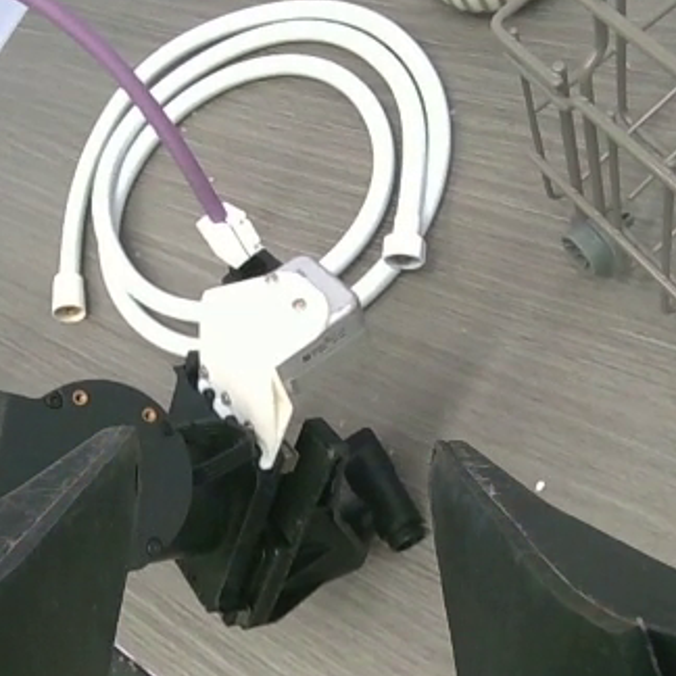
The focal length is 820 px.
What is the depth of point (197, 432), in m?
0.314
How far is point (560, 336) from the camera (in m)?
0.431
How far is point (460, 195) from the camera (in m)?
0.483
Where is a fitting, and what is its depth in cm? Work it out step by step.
Position in the image: (391, 501)
Edges: (350, 435), (410, 547)
Span in the image = √((410 - 350)² + (547 - 435)²) = 127 px
True span ≈ 6.5 cm
Distance from the camera = focal length · true span / span in the image = 820 · 6.5 / 127 = 42.0 cm
